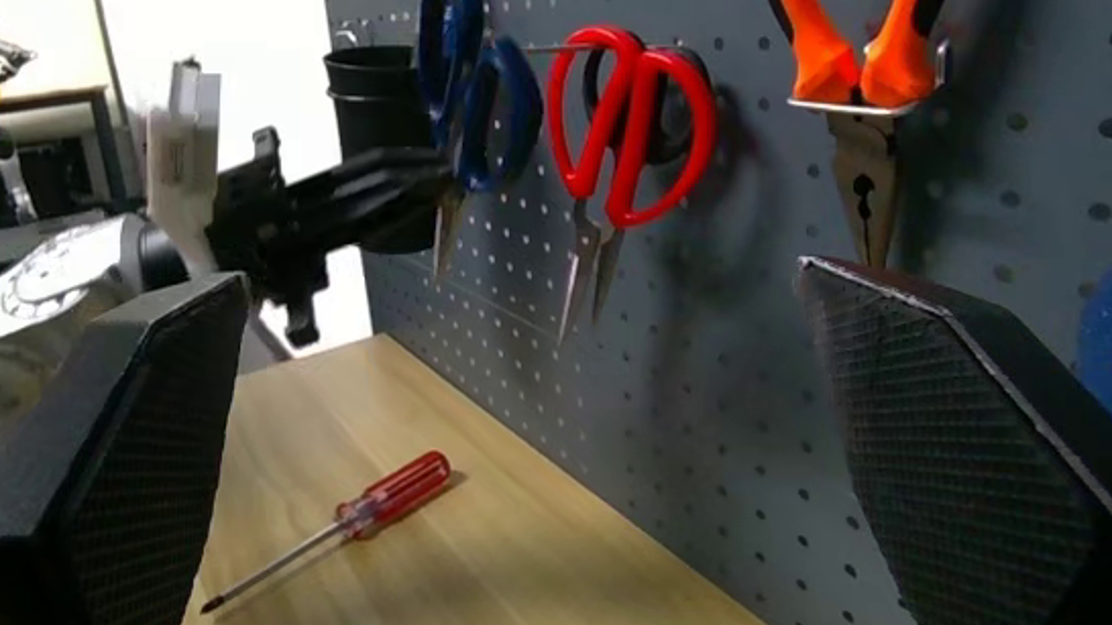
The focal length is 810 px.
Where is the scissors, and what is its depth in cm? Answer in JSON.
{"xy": [628, 112], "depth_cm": 35.4}
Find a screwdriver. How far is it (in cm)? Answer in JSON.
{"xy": [387, 499], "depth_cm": 52.9}
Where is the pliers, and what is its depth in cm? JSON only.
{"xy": [866, 96], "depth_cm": 24.8}
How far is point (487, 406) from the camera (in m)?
0.639
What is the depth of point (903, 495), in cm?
8.2
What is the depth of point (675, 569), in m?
0.443
